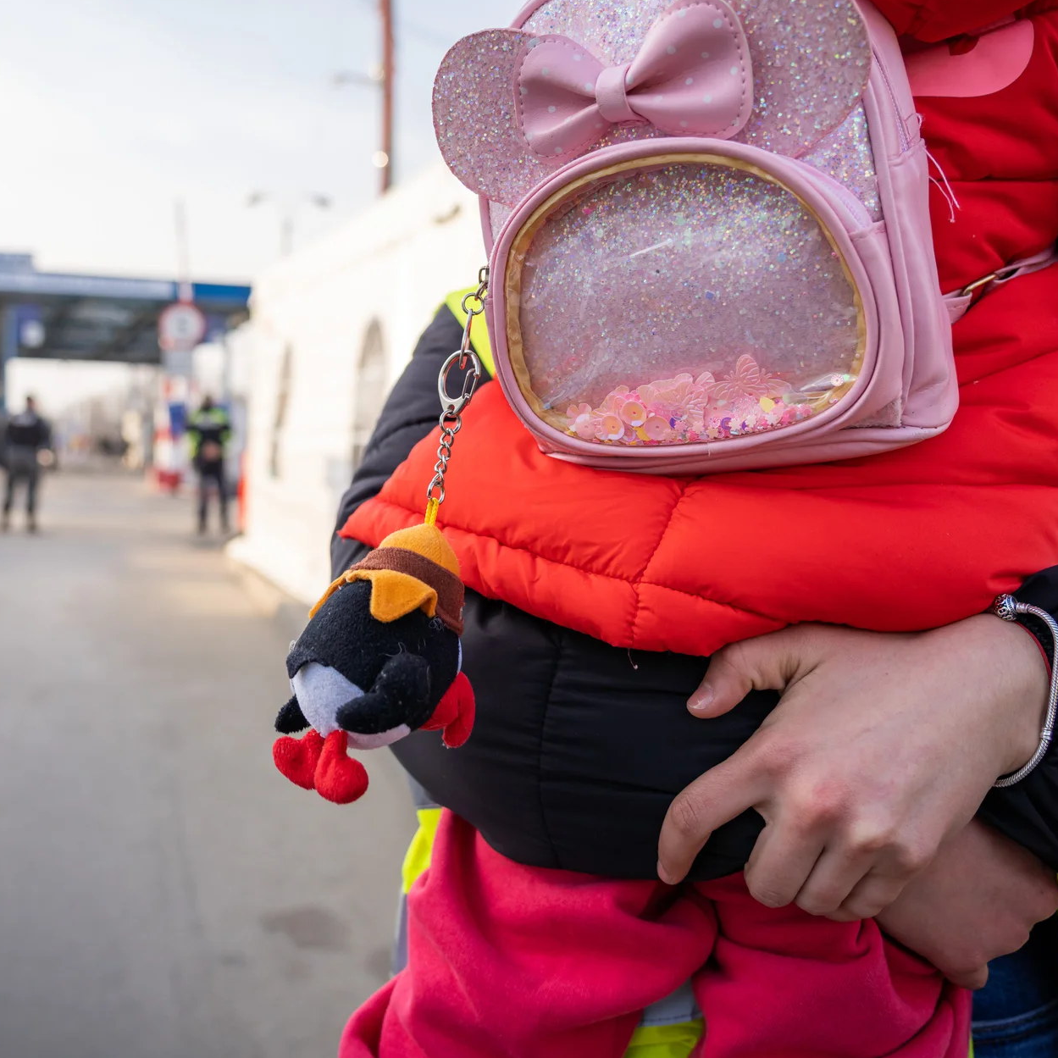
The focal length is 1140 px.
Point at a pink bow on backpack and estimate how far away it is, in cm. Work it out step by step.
Pixel: (642, 88)
Edges: (518, 110), (748, 57)
Apparent span = √((748 − 518)² + (110 − 57)²) = 236 px
True span ≈ 8.3 cm
Distance = focal length × true span / apparent span = 1140 × 8.3 / 236 = 40.1 cm
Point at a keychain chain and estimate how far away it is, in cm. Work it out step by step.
Pixel: (461, 399)
Edges: (429, 525), (481, 266)
Apparent span = √((481 − 429)² + (525 − 266)²) = 264 px
True span ≈ 10.9 cm
Distance = focal length × true span / apparent span = 1140 × 10.9 / 264 = 47.1 cm
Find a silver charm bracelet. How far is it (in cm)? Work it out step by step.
Pixel: (1057, 678)
Edges: (1031, 772), (1034, 605)
Apparent span = √((1034 − 1031)² + (772 − 605)²) = 167 px
True span ≈ 6.1 cm
Distance = focal length × true span / apparent span = 1140 × 6.1 / 167 = 41.6 cm
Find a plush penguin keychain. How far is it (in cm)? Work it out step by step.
Pixel: (384, 634)
Edges: (329, 797), (484, 275)
Apparent span = √((484 − 329)² + (797 − 275)²) = 545 px
True span ≈ 18.4 cm
Distance = focal length × true span / apparent span = 1140 × 18.4 / 545 = 38.5 cm
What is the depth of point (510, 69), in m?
0.439
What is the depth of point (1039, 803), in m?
0.410
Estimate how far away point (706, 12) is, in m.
0.386
